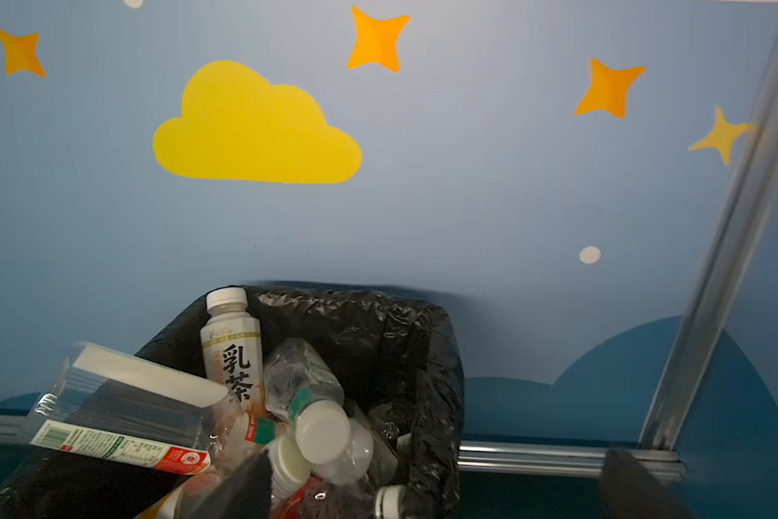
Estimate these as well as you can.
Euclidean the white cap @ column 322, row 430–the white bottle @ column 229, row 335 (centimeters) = 17.4
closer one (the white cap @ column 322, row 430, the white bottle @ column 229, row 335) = white cap
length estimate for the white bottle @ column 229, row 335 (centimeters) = 10.9
